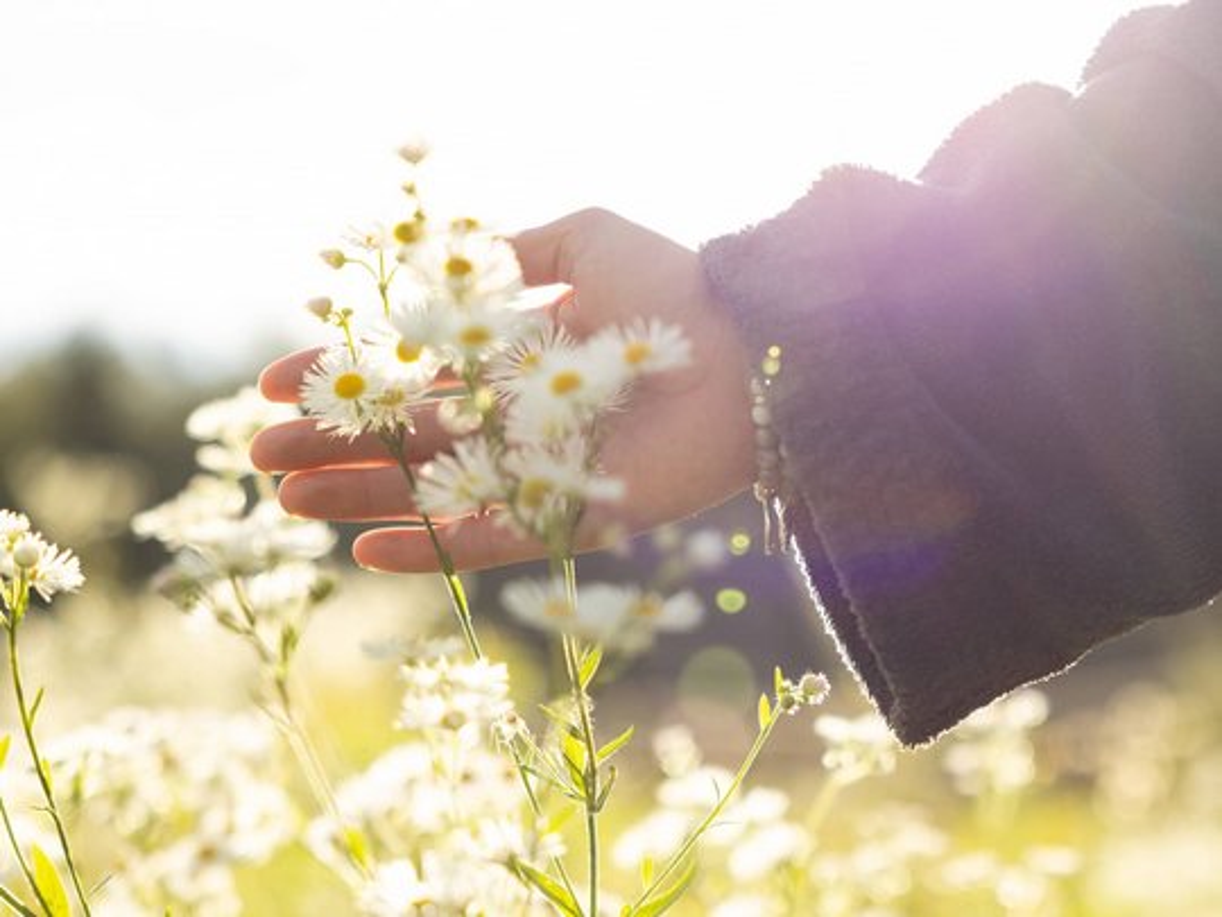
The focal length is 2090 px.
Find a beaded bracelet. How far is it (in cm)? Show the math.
Position in the image: (768, 456)
Opposite edges: (766, 352), (772, 553)
Apparent size = sqrt((772 - 766)^2 + (553 - 352)^2) = 201 px
Real size: about 8.0 cm
Depth = focal length * real size / apparent size = 2090 * 8.0 / 201 = 83.2 cm
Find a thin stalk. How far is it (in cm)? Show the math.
Position in the image: (293, 723)
Opposite edges: (231, 576), (363, 875)
Apparent size = sqrt((363 - 231)^2 + (875 - 576)^2) = 327 px
Real size: about 11.7 cm
Depth = focal length * real size / apparent size = 2090 * 11.7 / 327 = 74.8 cm
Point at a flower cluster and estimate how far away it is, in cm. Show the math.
Position in the image: (478, 374)
Opposite edges: (324, 256), (618, 483)
Apparent size = sqrt((618 - 324)^2 + (483 - 256)^2) = 371 px
Real size: about 11.7 cm
Depth = focal length * real size / apparent size = 2090 * 11.7 / 371 = 65.9 cm
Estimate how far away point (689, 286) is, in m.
0.86
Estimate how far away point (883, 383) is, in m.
0.80
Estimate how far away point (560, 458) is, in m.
0.64
